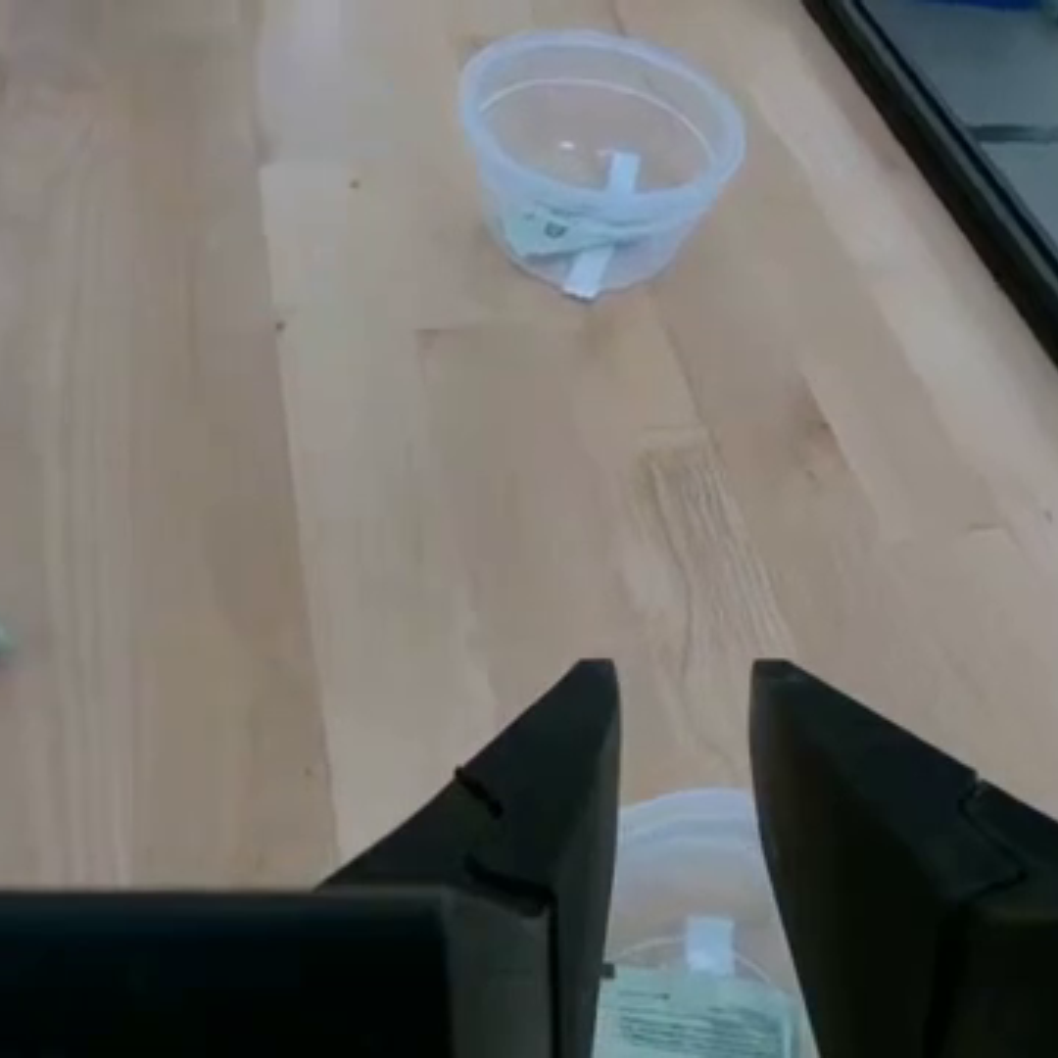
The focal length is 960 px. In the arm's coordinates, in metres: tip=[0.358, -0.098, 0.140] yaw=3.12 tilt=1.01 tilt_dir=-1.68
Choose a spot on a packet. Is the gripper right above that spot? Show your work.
Packet: pixel (677, 1021)
Where the gripper would land: (538, 986)
Gap right in the image ~ 0.032 m
Gap up in the image ~ -0.008 m
Image right, in the arm's axes = (cos(yaw), sin(yaw)) = (cos(3.12), sin(3.12)) = (-1.000, 0.022)
Image up, in the arm's axes = (-sin(yaw), cos(yaw)) = (-0.022, -1.000)
Move = gap right * image right + gap up * image up = 0.032 * (-1.000, 0.022) + (-0.008) * (-0.022, -1.000) = (-0.032, 0.009) m
Goal = tip + move = (0.358, -0.098) + (-0.032, 0.009) = (0.326, -0.089) m
Length of the move = sqrt((-0.032)**2 + 0.009**2) = 0.033 m
Lined up (within 0.02 m)? 0.033 >= 0.02, so no
